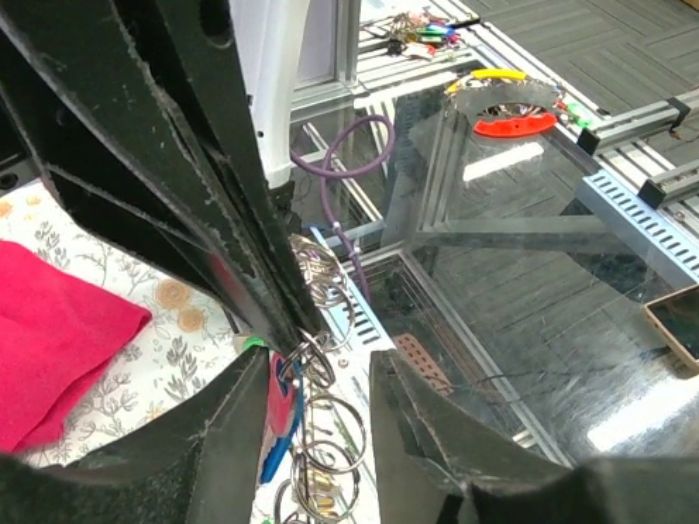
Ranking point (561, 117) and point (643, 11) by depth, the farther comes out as point (643, 11).
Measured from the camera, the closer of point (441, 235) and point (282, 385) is point (282, 385).
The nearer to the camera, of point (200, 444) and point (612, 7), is point (200, 444).
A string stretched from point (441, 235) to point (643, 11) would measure 294.1 centimetres.
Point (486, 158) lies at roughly 72.7 centimetres from the camera.
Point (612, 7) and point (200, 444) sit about 342.2 centimetres from each other.
